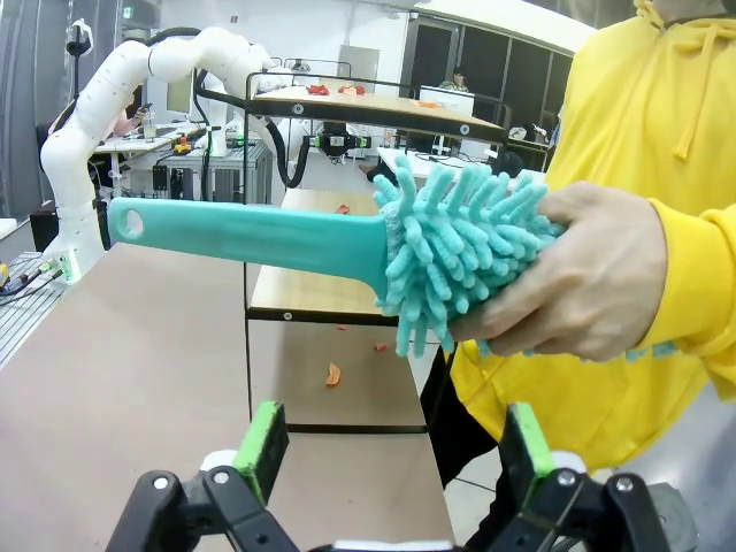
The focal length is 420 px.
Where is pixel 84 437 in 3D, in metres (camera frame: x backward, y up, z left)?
(-0.370, -0.172, 0.318)

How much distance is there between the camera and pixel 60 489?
303mm

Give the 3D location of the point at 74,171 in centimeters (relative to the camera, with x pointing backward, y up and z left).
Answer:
(-77.1, 26.2, 67.9)

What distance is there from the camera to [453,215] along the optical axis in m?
0.161

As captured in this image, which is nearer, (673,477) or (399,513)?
(399,513)

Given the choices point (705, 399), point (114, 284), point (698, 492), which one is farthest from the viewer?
point (705, 399)

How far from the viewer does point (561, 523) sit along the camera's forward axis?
77 millimetres

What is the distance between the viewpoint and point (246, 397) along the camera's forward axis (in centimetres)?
47.8

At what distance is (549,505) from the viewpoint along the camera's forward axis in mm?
81

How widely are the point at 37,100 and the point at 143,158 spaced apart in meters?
2.108

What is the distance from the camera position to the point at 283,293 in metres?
0.388

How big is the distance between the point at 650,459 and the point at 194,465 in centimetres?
169.7

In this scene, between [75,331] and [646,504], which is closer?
[646,504]

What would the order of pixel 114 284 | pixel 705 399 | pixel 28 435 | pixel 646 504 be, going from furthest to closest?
1. pixel 705 399
2. pixel 114 284
3. pixel 28 435
4. pixel 646 504

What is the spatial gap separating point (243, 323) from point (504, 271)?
20.35 inches

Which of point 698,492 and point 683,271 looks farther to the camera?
point 698,492

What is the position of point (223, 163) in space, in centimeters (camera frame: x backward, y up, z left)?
(-222.4, 69.5, 82.2)

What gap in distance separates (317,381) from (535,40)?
16.725ft

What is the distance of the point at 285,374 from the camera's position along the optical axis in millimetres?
524

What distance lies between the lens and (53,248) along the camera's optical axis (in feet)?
2.781

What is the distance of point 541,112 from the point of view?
4386mm

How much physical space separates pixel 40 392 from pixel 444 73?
4.578 meters

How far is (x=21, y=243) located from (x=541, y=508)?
3733 mm
